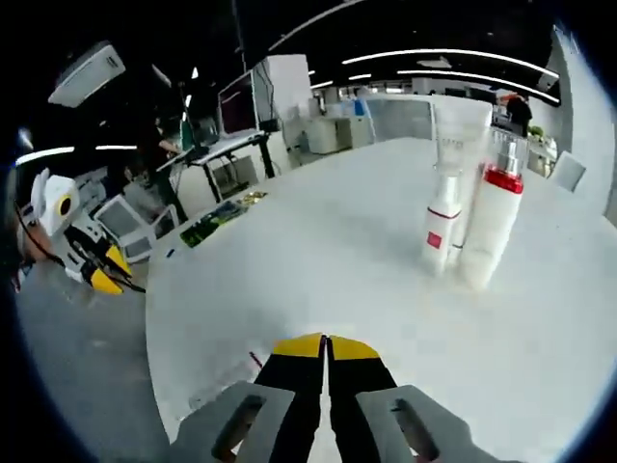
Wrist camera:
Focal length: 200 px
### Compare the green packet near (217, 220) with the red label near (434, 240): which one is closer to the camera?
red label

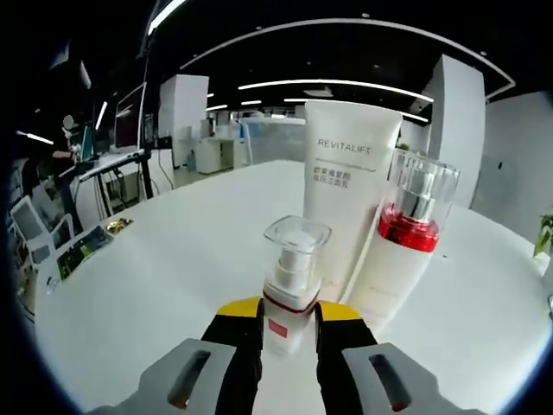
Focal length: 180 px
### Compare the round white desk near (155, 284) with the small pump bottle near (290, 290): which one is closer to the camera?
small pump bottle

